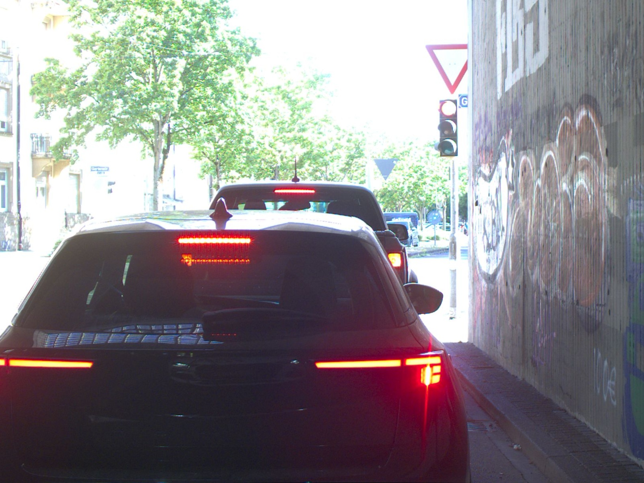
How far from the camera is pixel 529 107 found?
40.0 feet

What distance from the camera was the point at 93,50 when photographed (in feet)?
187

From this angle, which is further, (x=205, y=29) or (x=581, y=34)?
(x=205, y=29)

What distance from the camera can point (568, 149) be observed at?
1025 centimetres

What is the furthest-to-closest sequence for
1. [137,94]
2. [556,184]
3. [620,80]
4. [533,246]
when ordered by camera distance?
[137,94]
[533,246]
[556,184]
[620,80]

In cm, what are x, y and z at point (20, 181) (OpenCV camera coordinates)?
(-1314, -260, 6029)

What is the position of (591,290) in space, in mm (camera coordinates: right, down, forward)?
(1848, 331, 9424)

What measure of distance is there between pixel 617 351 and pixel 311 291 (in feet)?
14.6

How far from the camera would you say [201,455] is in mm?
4259

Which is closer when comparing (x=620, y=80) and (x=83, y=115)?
(x=620, y=80)

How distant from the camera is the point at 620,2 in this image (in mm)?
8489

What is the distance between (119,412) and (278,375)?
1.67 ft

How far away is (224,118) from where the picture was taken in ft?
200

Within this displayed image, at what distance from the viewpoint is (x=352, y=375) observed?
4320 millimetres

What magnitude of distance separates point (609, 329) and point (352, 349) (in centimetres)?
471

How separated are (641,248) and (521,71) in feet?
16.1

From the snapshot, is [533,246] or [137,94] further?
[137,94]

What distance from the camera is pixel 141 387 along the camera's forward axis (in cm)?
436

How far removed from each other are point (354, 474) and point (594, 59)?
18.5 ft

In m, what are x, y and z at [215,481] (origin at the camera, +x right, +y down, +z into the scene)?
(-0.33, 0.73, 4.25)

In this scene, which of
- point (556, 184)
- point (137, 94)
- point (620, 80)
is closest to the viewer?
point (620, 80)

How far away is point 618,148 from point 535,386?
3.67 meters

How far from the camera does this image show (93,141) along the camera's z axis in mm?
57233
